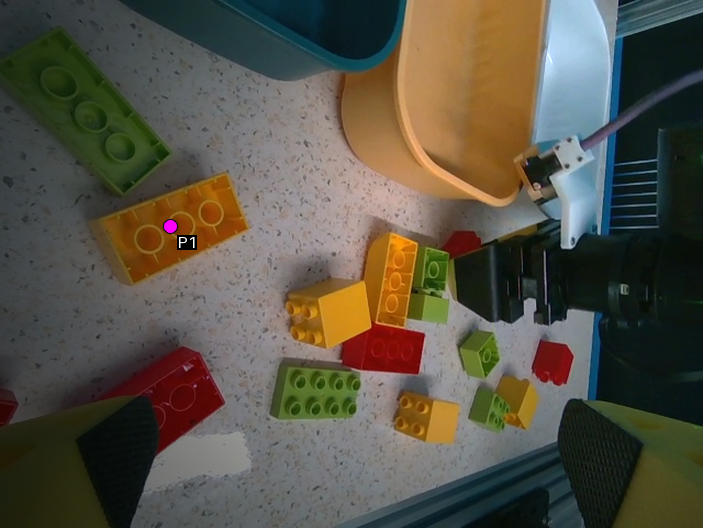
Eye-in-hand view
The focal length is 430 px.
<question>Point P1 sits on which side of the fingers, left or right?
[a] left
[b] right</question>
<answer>[a] left</answer>
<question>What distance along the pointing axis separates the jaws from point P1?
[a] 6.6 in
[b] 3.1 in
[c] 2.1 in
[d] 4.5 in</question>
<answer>[d] 4.5 in</answer>
